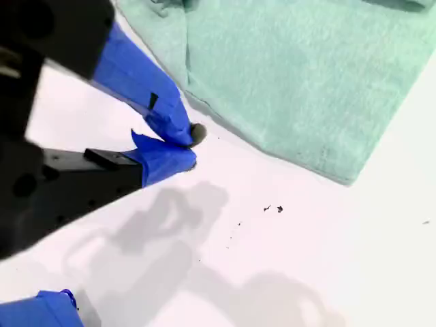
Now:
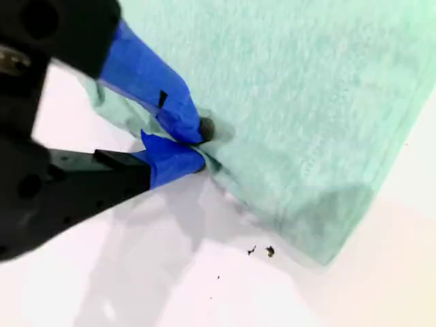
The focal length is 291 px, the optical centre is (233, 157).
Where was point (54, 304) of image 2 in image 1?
[74, 243]
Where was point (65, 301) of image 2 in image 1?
[87, 241]
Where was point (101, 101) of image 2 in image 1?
hidden
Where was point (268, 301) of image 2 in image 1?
[270, 242]
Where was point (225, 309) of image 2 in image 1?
[236, 248]
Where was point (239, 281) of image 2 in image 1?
[250, 228]
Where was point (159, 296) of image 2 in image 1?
[180, 238]
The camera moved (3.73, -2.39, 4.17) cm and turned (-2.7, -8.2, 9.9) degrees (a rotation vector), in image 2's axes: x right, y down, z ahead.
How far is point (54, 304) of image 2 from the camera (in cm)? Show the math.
Same point in image 1: (74, 243)
Lens distortion: too large to triangulate
Depth ≈ 17.1 cm
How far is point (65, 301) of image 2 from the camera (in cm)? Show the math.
Same point in image 1: (87, 241)
Lens distortion: too large to triangulate
Depth ≈ 16.7 cm
